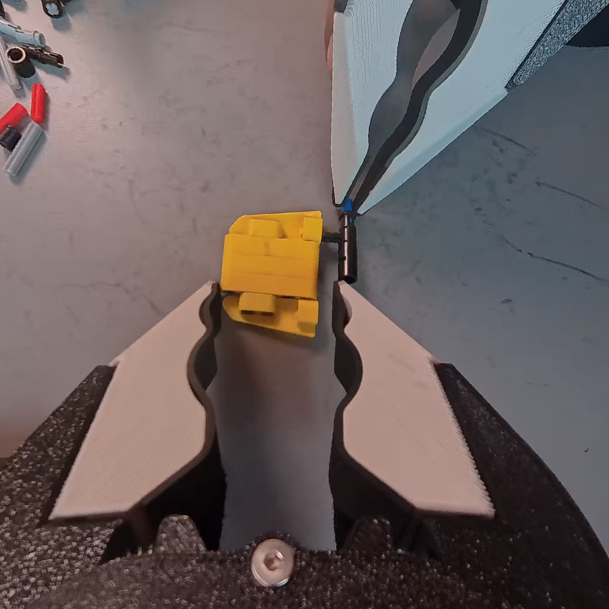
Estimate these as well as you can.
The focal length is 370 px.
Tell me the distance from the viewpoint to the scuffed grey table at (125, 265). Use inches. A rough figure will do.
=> Approximately 6 inches
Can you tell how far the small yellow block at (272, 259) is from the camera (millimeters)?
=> Approximately 151 millimeters
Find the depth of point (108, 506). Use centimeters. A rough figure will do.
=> Approximately 6 centimeters
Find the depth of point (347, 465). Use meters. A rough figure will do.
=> Approximately 0.07 meters
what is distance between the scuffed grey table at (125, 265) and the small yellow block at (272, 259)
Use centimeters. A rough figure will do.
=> Approximately 6 centimeters
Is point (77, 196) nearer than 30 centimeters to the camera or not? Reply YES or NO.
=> YES
